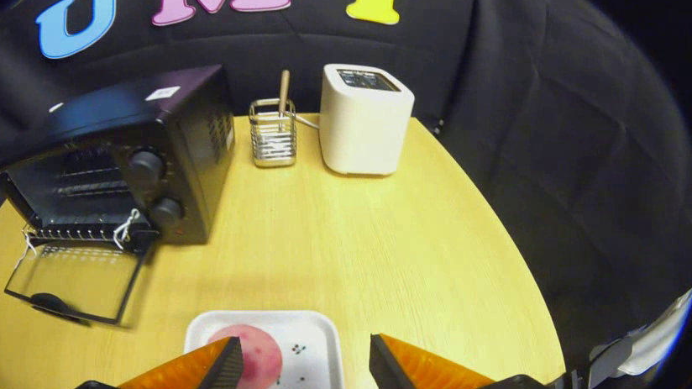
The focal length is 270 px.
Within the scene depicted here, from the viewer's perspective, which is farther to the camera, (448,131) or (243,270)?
(448,131)

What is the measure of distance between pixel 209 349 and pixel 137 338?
0.180 meters

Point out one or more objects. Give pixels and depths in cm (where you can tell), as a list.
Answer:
- wire holder (273, 134)
- black toaster oven (126, 155): 19.0 cm
- table (353, 243): 33.1 cm
- white box-shaped appliance (364, 119): 37.5 cm

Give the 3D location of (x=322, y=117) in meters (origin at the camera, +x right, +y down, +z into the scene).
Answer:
(-0.037, -0.156, 0.464)

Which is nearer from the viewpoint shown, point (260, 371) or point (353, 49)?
point (260, 371)

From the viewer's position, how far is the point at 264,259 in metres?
0.296

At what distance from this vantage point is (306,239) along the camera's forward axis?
328 mm

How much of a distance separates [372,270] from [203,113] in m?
0.285

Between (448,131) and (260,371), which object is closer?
(260,371)

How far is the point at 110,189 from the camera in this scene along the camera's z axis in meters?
0.288

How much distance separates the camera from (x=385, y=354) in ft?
0.354

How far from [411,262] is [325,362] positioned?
0.166 meters

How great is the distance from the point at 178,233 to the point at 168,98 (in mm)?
176

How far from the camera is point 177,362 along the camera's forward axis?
84mm

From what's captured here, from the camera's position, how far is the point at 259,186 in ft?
1.320

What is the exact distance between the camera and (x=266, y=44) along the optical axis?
60.8 centimetres

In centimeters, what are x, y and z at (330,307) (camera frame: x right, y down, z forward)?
(-1.3, 13.0, 25.5)

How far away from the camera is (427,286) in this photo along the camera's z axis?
0.946ft
